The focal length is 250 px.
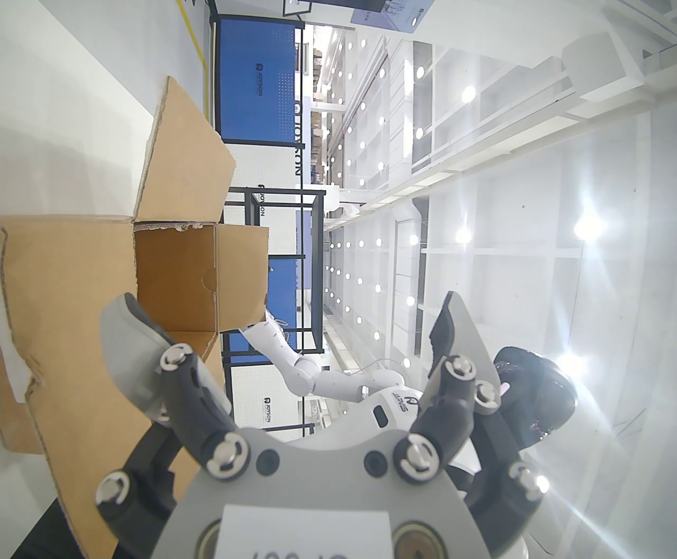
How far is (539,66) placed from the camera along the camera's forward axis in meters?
3.221

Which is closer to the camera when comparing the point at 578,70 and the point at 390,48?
the point at 578,70

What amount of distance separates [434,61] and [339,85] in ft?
8.762

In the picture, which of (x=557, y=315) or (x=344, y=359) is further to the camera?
(x=344, y=359)

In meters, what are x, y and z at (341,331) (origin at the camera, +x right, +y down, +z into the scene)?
(0.586, 1.509, 8.091)

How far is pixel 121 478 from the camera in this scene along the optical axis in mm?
64

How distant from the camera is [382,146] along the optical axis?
6259mm

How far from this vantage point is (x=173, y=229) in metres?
0.482

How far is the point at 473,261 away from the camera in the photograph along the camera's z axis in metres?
4.656

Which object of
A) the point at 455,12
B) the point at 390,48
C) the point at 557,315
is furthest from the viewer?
the point at 390,48

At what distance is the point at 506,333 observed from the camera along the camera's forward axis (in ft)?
13.469

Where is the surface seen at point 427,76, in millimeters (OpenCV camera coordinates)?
(2079, -4142, 4835)

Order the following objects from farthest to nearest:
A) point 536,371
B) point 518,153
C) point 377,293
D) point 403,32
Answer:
1. point 377,293
2. point 518,153
3. point 403,32
4. point 536,371

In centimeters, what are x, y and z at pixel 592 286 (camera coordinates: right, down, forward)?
(353.8, 3.1, 311.2)

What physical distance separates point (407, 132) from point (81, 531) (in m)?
6.650

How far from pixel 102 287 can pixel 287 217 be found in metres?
3.208

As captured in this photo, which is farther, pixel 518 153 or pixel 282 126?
pixel 518 153

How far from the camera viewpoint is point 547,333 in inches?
140.68

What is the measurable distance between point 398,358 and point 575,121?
547.9cm

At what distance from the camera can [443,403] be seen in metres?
0.073

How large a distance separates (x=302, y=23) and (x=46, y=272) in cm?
407.8

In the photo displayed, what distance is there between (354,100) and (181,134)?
766.2cm

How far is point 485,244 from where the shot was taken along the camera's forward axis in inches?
175.51
